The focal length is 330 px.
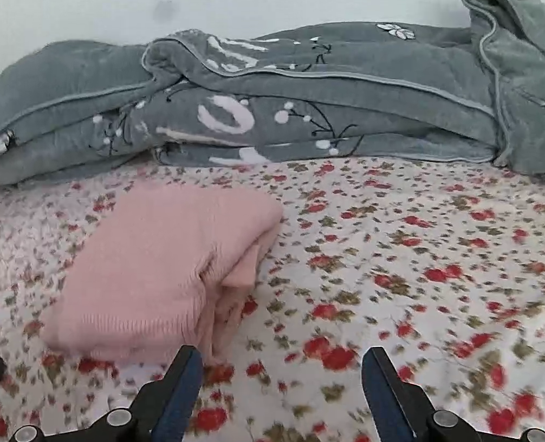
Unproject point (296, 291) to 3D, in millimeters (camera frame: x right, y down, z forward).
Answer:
(21, 62, 292)

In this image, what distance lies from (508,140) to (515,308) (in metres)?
0.339

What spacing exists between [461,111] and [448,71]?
7.3 centimetres

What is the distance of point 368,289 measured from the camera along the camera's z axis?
277mm

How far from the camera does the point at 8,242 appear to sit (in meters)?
0.464

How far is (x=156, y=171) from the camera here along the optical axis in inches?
22.89

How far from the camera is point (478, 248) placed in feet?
1.027

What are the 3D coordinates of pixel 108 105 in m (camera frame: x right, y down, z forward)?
(-0.312, -0.232, 0.561)

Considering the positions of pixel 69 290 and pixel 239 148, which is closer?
pixel 69 290

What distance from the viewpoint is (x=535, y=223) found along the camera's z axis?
0.341 m

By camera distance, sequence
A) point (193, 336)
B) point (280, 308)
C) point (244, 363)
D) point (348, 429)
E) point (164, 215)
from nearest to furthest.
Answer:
point (348, 429) → point (193, 336) → point (244, 363) → point (280, 308) → point (164, 215)

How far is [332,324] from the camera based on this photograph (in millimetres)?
250

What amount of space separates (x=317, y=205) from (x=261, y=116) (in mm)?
196

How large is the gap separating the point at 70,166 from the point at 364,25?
2.343 ft

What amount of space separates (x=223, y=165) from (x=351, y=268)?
0.322 meters

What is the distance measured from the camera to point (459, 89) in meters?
0.444

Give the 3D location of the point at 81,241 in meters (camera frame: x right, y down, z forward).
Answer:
(-0.277, 0.021, 0.429)

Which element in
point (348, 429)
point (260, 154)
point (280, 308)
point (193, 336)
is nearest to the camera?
point (348, 429)

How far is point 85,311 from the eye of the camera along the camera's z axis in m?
0.232

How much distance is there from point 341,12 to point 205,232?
27.18 inches

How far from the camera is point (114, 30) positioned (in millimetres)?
768

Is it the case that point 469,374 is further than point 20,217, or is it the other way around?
point 20,217

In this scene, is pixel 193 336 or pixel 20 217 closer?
pixel 193 336
